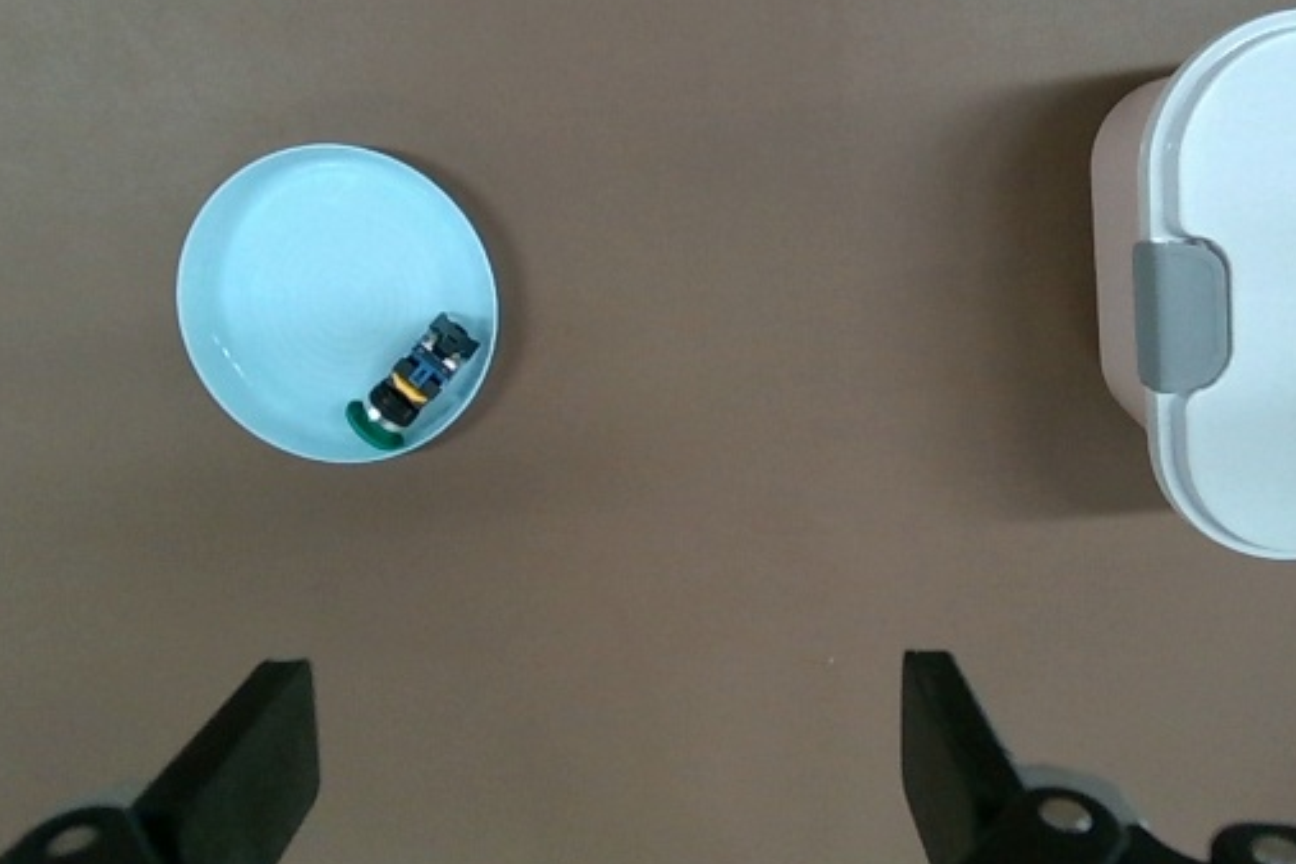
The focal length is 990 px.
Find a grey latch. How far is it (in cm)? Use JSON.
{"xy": [1184, 300], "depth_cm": 41.1}
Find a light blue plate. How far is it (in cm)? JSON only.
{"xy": [325, 254], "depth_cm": 57.2}
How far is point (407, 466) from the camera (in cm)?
59.5
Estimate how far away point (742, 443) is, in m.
0.59
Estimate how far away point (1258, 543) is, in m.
0.43
